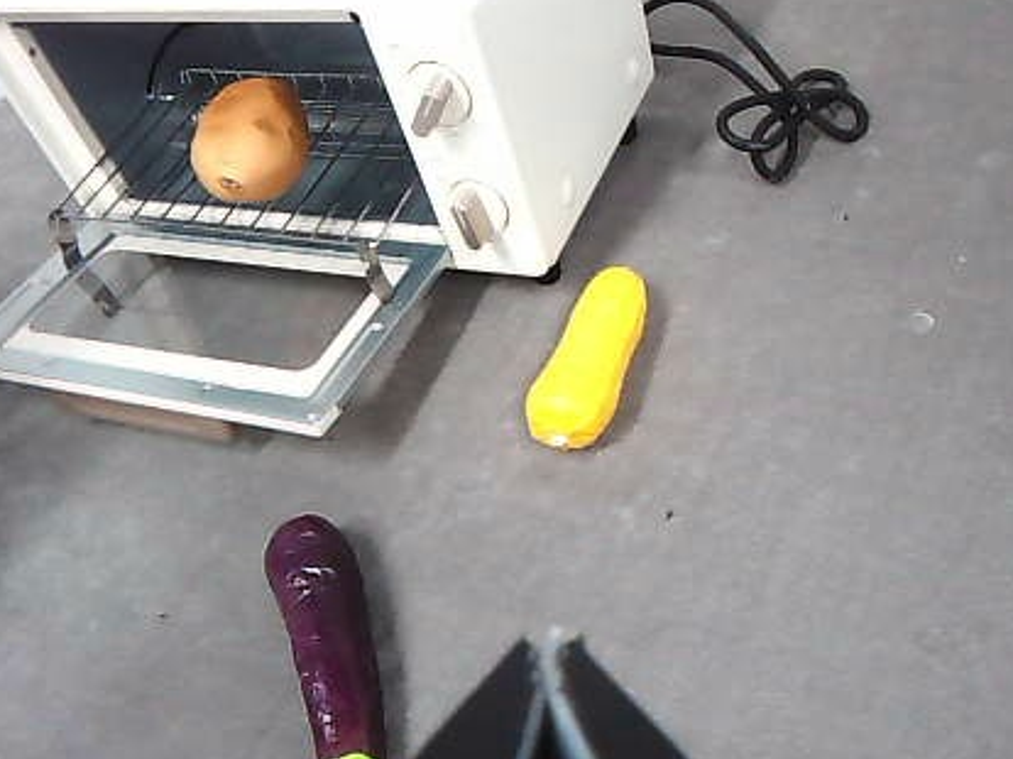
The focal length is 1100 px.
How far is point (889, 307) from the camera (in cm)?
62.5
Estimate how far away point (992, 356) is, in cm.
58.7
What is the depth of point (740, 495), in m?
0.57
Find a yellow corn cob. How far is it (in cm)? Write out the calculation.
Pixel: (571, 405)
Endpoints: (560, 342), (625, 376)
Span in the image = sqrt((625 - 560)^2 + (376 - 342)^2) = 73 px
Physical span ≈ 4.0 cm
Depth = focal length * physical span / span in the image = 1100 * 4.0 / 73 = 60.3 cm
